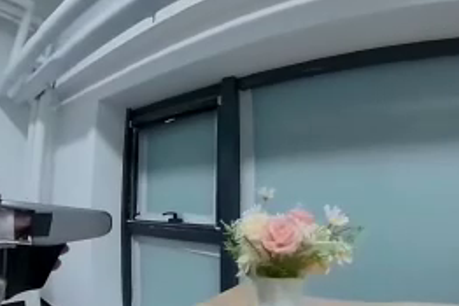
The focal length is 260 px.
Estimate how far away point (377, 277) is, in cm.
109.9
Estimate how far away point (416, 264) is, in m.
1.014
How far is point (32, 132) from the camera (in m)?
2.018
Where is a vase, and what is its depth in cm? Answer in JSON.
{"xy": [277, 294], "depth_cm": 34.5}
